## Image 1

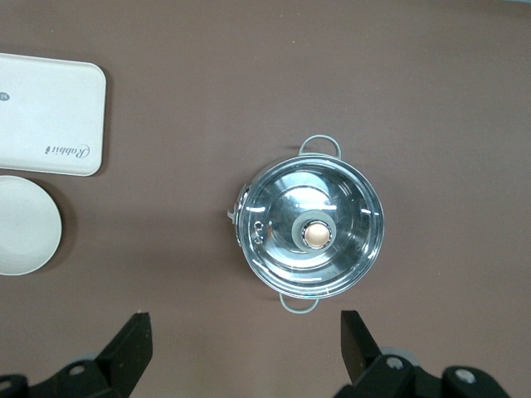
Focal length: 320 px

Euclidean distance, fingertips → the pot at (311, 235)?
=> approx. 13.1 inches
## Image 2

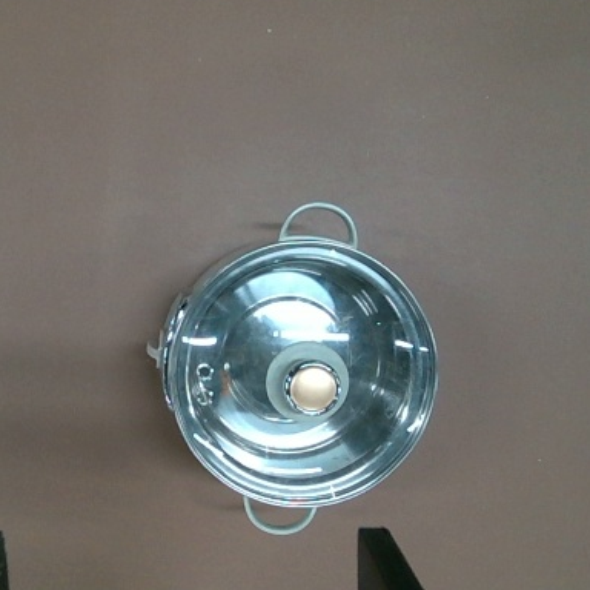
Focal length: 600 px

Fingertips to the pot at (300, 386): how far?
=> approx. 13.0 inches
